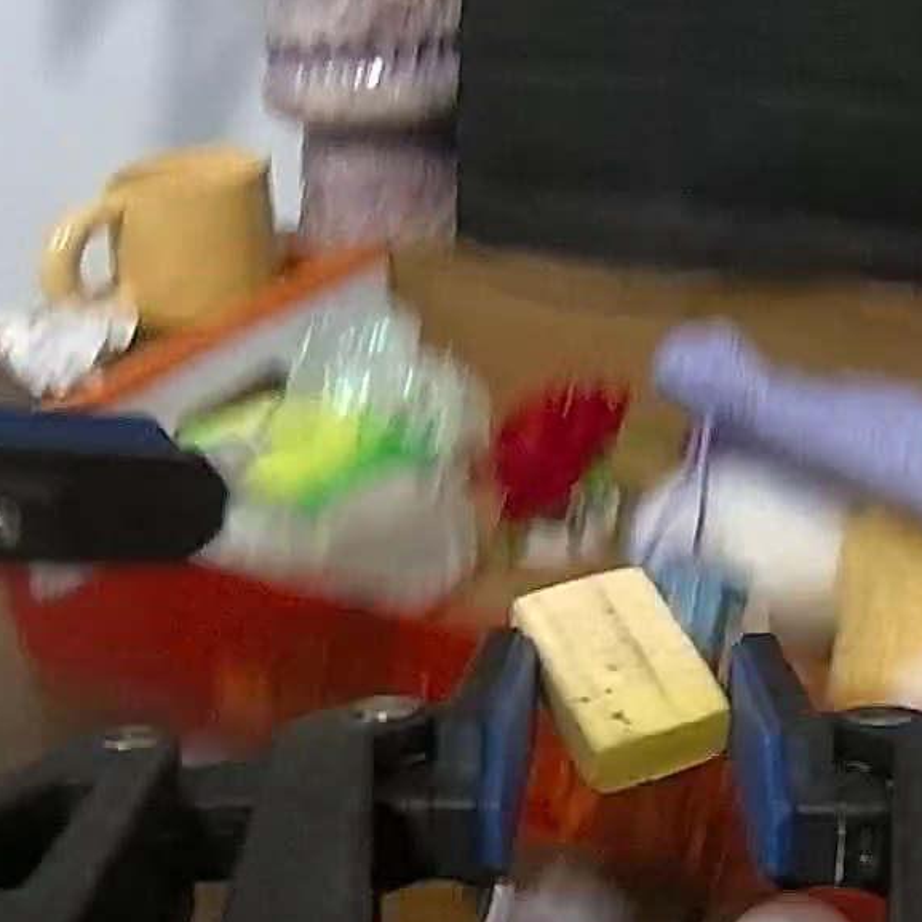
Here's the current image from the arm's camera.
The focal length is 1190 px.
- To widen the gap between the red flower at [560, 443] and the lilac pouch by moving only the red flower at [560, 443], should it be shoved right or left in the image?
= left
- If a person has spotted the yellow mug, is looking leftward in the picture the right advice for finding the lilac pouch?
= no
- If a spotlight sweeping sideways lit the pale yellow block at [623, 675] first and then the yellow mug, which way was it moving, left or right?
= left
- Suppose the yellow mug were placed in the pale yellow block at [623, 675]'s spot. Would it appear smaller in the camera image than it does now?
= no
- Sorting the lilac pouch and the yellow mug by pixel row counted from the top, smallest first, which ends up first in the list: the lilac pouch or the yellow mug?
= the yellow mug
